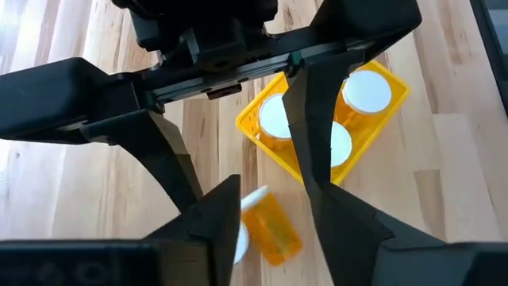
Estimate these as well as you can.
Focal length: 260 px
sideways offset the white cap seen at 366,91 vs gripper 3.8 in right
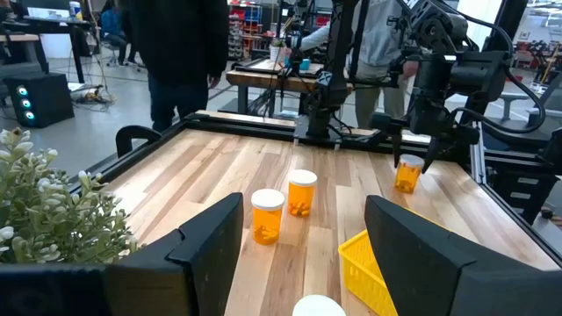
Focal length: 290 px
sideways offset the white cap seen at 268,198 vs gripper 1.2 in left
